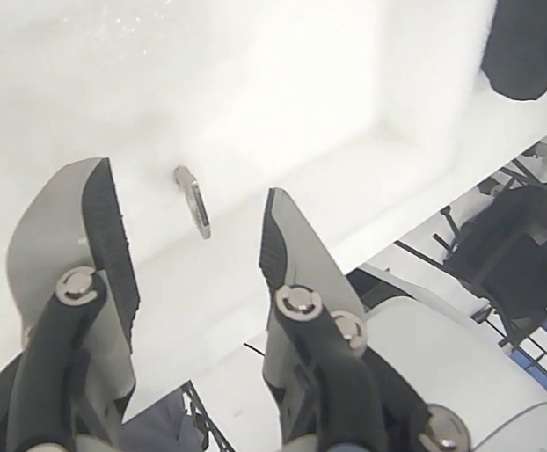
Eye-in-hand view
(1) What's the depth of the spot at (347, 302) in this frame?
Solution: The camera is 10.2 cm from the spot at (347, 302).
(2) am i right that the spot at (461, 145) is further from camera than the spot at (337, 435)
Answer yes or no.
Solution: Yes.
(3) Which one is less deep in the scene, the spot at (66, 137) or the spot at (331, 394)?
Solution: The spot at (331, 394) is nearer.
(4) How do the spot at (445, 442) and the spot at (469, 186) compare, which is closer to the camera?
Solution: The spot at (445, 442) is closer to the camera.
(5) Straight-line distance, the spot at (331, 394) to the spot at (337, 435)?
Solution: I'd say 0.8 cm.
